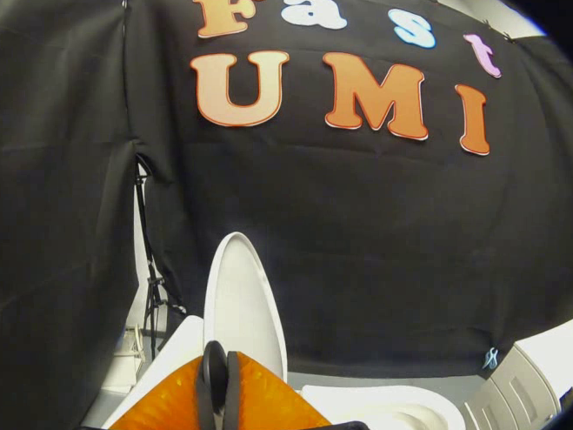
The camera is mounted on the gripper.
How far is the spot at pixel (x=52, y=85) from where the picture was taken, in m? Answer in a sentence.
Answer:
In camera coordinates, the spot at pixel (x=52, y=85) has a depth of 0.484 m.
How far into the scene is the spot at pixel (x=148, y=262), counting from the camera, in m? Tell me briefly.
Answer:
The spot at pixel (x=148, y=262) sits 1.227 m from the camera.
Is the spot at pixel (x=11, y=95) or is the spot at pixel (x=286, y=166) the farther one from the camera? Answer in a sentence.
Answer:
Between the spot at pixel (x=286, y=166) and the spot at pixel (x=11, y=95), the one that lies farther from the camera is the spot at pixel (x=286, y=166).
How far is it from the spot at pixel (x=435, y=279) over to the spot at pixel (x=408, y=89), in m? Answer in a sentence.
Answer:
The estimated distance from the spot at pixel (x=408, y=89) to the spot at pixel (x=435, y=279) is 0.897 m.
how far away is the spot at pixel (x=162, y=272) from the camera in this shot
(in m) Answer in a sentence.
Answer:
By my estimate, the spot at pixel (x=162, y=272) is 1.245 m from the camera.
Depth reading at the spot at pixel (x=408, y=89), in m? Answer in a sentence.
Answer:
The spot at pixel (x=408, y=89) is at a depth of 0.888 m.
